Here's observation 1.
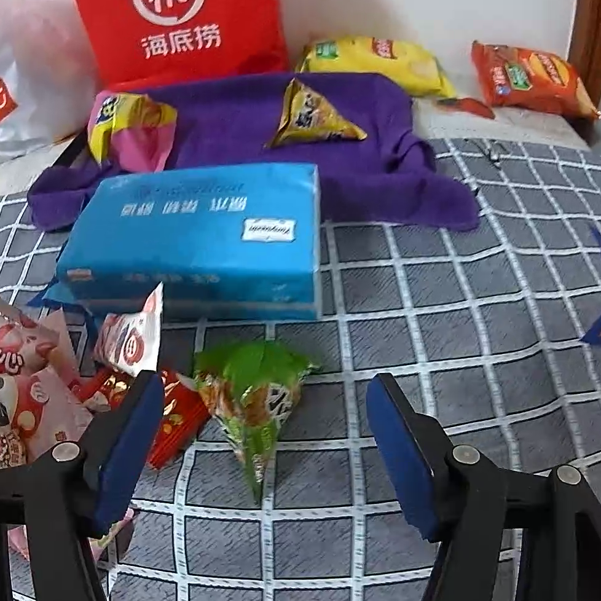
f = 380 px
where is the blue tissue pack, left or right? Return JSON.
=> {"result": "left"}
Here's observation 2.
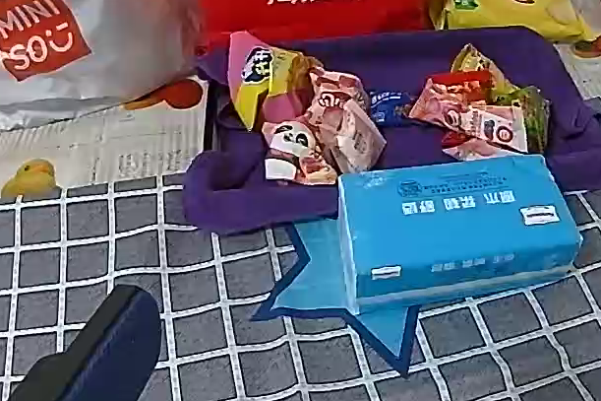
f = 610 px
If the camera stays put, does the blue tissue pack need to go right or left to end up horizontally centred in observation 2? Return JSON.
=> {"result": "left"}
